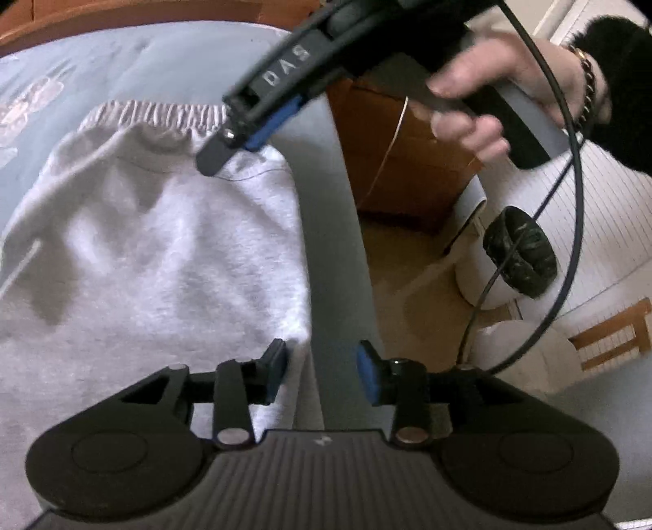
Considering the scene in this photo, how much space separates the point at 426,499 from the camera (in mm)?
40

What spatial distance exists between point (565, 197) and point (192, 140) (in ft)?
3.040

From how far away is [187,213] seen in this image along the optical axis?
180 mm

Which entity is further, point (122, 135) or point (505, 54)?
point (122, 135)

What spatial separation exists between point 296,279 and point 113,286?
4.34 inches

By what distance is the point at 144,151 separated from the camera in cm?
18.7

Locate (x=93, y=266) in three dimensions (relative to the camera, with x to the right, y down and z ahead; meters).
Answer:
(-0.141, -0.004, 0.143)

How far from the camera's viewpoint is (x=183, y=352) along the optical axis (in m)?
0.142

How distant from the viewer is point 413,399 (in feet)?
0.247

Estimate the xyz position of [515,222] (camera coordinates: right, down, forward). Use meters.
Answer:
(0.525, -0.142, 0.716)

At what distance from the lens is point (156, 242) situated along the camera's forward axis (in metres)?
0.166

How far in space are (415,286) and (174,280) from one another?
2.678ft

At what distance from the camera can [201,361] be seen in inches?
5.65

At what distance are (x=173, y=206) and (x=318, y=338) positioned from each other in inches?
5.03

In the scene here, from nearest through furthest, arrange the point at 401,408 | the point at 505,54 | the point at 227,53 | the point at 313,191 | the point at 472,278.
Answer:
the point at 401,408 → the point at 505,54 → the point at 313,191 → the point at 227,53 → the point at 472,278

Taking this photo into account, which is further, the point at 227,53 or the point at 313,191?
the point at 227,53

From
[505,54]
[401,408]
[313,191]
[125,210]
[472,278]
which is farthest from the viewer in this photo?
[472,278]

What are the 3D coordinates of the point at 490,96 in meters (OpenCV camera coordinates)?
(0.094, -0.102, 0.134)

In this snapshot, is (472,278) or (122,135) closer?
(122,135)

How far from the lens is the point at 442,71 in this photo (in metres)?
0.119

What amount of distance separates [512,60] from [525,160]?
6.8 centimetres

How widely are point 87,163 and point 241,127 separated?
141mm

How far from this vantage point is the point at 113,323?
0.439 feet
